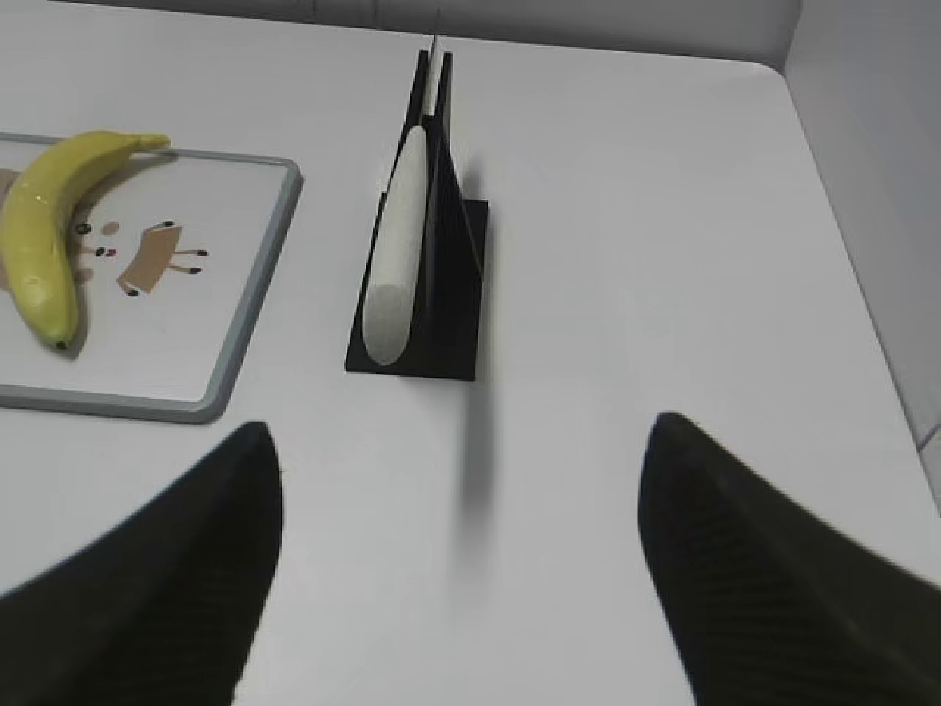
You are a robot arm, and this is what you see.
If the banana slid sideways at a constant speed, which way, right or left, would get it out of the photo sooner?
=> left
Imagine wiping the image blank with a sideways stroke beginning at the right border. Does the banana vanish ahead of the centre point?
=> no
